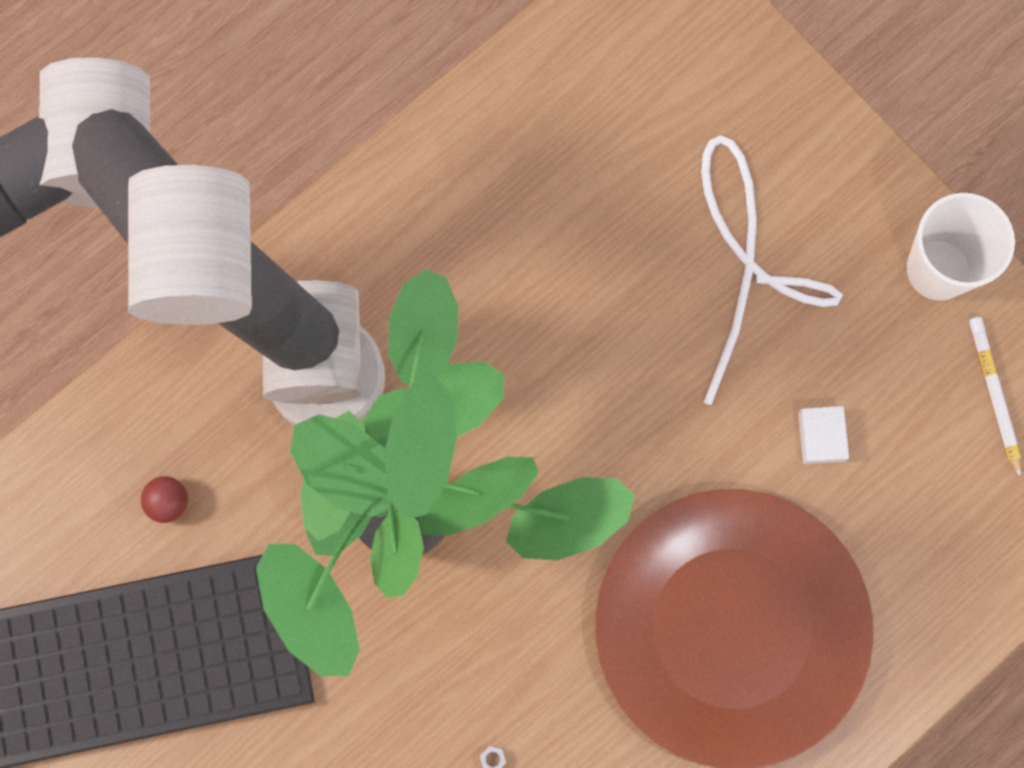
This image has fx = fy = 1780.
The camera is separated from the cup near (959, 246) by 1.57 m.
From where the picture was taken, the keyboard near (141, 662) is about 1.48 m away.
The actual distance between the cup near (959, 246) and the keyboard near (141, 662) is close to 0.79 m.
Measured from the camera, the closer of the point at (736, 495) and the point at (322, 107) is the point at (736, 495).
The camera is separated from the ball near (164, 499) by 1.48 m.
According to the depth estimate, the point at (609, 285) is 1.56 m from the camera.
